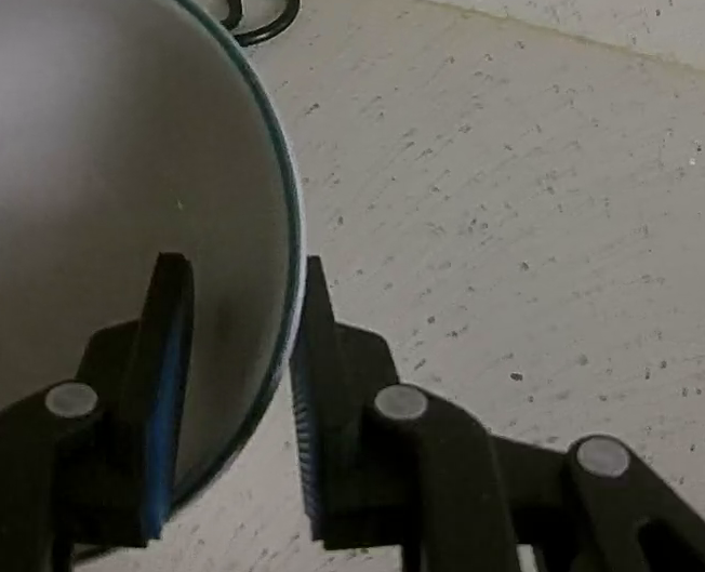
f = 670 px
Estimate the distance from the camera to the speckled counter at <662, 297>. [cm] Digits only.
21.6

Does the point at <548, 351> appear closer to the camera than the point at <463, 183> in this picture? (Y/N)
Y.

Can you tell how far the point at <629, 415> is from the camera? [cm] Digits only.
19.5

Is it the point at <133, 469> or the point at <572, 233> that's farther from the camera?
point at <572, 233>

Estimate the real-world distance between the point at <133, 469> and the point at <24, 225>. [cm] Digits only.
8.4

Range to the point at <676, 310>? [cm] Digits only.
21.3

What is the depth value of the point at <24, 225>? [cm] Digits only.
13.5

What distance is there between the point at <676, 310> and the speckled counter at <662, 297>? [cm] Digits only.
0.7

